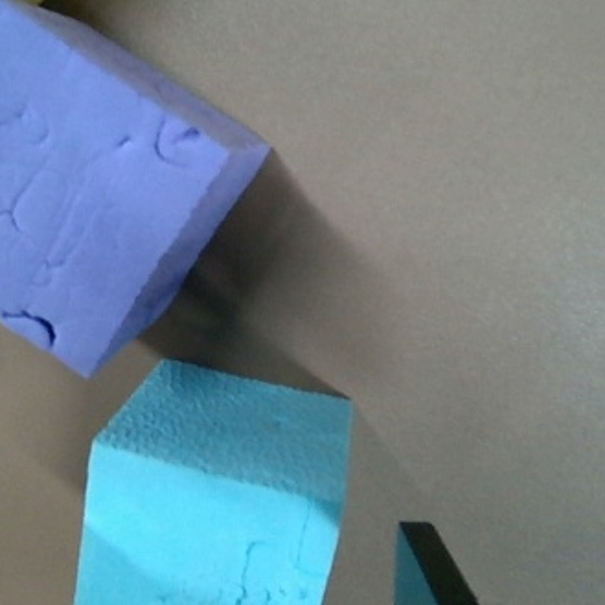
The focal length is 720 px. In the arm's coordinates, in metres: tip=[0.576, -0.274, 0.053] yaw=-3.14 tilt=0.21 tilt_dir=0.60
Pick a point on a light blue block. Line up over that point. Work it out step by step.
Light blue block: at (212, 559)
Spot straight below the gripper: (188, 554)
Error right in the image: about 0.005 m
Error up in the image: about -0.001 m
Image right, in the arm's axes = (cos(yaw), sin(yaw)) = (cos(-3.14), sin(-3.14)) = (-1.000, -0.002)
Image up, in the arm's axes = (-sin(yaw), cos(yaw)) = (0.002, -1.000)
Move = error right * image right + error up * image up = 0.005 * (-1.000, -0.002) + (-0.001) * (0.002, -1.000) = (-0.005, 0.001) m
Goal = tip + move = (0.576, -0.274) + (-0.005, 0.001) = (0.571, -0.273) m
Distance to move = sqrt((-0.005)^2 + 0.001^2) = 0.005 m
Already lined up (within 0.02 m)? 0.005 < 0.02, so yes
